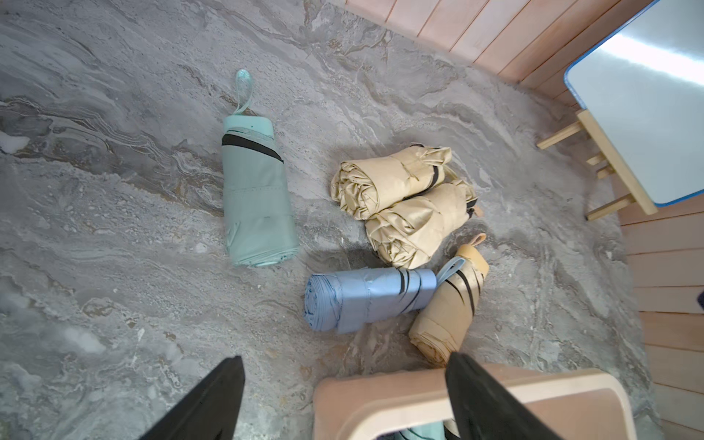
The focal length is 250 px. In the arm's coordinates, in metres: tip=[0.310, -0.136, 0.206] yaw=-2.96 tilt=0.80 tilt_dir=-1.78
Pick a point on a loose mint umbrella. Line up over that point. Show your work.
Loose mint umbrella: at (255, 198)
Spot straight below the gripper: (282, 319)
Offset right in the picture ≈ -0.039 m
Offset up in the picture ≈ 0.111 m
Picture right, in the arm's axes = (cos(yaw), sin(yaw)) = (cos(-2.96), sin(-2.96)) = (-0.984, -0.181)
Picture up, in the arm's axes = (-sin(yaw), cos(yaw)) = (0.181, -0.984)
Move = offset right · picture right + offset up · picture up = -0.039 · (-0.984, -0.181) + 0.111 · (0.181, -0.984) = (0.058, -0.102) m
Target = tip + move = (0.310, -0.136) + (0.058, -0.102) = (0.368, -0.238) m
Length of the move = √(0.058² + (-0.102)²) = 0.117 m
Lined up before the move (within 0.02 m)? 0.117 ≥ 0.02, so no
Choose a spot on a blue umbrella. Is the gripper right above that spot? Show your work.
Blue umbrella: at (365, 299)
Spot straight below the gripper: (282, 319)
Offset right in the picture ≈ 0.074 m
Offset up in the picture ≈ 0.020 m
Picture right, in the arm's axes = (cos(yaw), sin(yaw)) = (cos(-2.96), sin(-2.96)) = (-0.984, -0.181)
Picture up, in the arm's axes = (-sin(yaw), cos(yaw)) = (0.181, -0.984)
Move = offset right · picture right + offset up · picture up = 0.074 · (-0.984, -0.181) + 0.020 · (0.181, -0.984) = (-0.069, -0.033) m
Target = tip + move = (0.310, -0.136) + (-0.069, -0.033) = (0.241, -0.169) m
Length of the move = √((-0.069)² + (-0.033)²) = 0.076 m
Lined up (within 0.02 m)? 0.076 ≥ 0.02, so no
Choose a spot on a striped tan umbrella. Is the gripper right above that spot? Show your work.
Striped tan umbrella: at (447, 308)
Spot straight below the gripper: (282, 319)
Offset right in the picture ≈ 0.186 m
Offset up in the picture ≈ 0.007 m
Picture right, in the arm's axes = (cos(yaw), sin(yaw)) = (cos(-2.96), sin(-2.96)) = (-0.984, -0.181)
Picture up, in the arm's axes = (-sin(yaw), cos(yaw)) = (0.181, -0.984)
Move = offset right · picture right + offset up · picture up = 0.186 · (-0.984, -0.181) + 0.007 · (0.181, -0.984) = (-0.182, -0.041) m
Target = tip + move = (0.310, -0.136) + (-0.182, -0.041) = (0.128, -0.177) m
Length of the move = √((-0.182)² + (-0.041)²) = 0.187 m
Lined up (within 0.02 m)? 0.187 ≥ 0.02, so no
